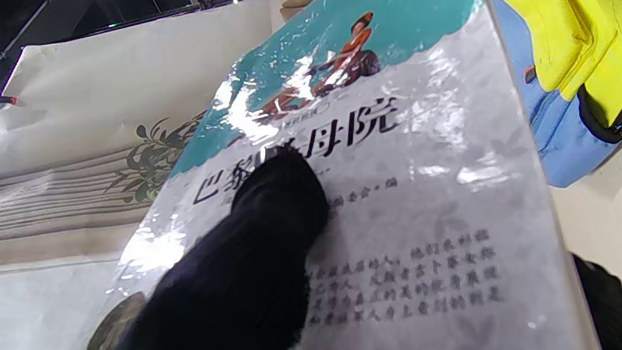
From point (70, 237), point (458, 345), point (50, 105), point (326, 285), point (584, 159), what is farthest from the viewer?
point (50, 105)

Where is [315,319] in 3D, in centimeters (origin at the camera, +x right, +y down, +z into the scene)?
(0.1, 3.2, 8.7)

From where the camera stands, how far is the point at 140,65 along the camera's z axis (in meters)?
1.142

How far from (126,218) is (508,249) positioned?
840 mm

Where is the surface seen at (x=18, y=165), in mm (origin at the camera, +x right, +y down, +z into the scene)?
(-672, -20, 1007)

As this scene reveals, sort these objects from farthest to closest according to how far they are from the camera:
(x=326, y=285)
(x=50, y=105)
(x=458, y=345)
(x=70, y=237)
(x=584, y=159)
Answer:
(x=50, y=105) > (x=70, y=237) > (x=584, y=159) > (x=326, y=285) > (x=458, y=345)

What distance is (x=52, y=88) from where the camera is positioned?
118.2cm

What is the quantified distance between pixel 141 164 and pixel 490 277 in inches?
36.18

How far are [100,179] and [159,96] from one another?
0.256m

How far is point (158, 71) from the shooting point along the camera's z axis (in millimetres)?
1105

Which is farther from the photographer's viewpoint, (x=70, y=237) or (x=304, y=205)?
(x=70, y=237)

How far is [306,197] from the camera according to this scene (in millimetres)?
100

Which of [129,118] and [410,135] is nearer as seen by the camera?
[410,135]

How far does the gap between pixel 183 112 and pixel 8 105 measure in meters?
0.558

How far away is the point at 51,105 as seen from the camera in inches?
44.53

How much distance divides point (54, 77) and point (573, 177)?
1.316 meters

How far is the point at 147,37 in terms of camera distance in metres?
1.218

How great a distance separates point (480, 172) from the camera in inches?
3.29

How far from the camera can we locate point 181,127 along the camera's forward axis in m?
0.950

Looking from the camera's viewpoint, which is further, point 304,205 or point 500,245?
point 304,205

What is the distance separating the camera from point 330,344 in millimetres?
81

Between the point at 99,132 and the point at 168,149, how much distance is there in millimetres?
215

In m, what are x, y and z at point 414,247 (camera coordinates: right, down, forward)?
(0.022, 0.015, 0.082)
